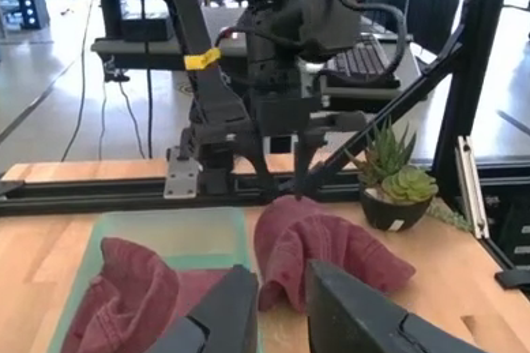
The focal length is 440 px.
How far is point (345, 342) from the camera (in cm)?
7.7
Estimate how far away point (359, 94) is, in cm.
95.4
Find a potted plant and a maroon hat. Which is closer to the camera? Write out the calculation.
Potted plant: pixel (398, 188), depth ~ 60.7 cm
Maroon hat: pixel (301, 233), depth ~ 52.4 cm
Depths: 52.4 < 60.7
Closer: maroon hat
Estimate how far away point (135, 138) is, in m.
2.918
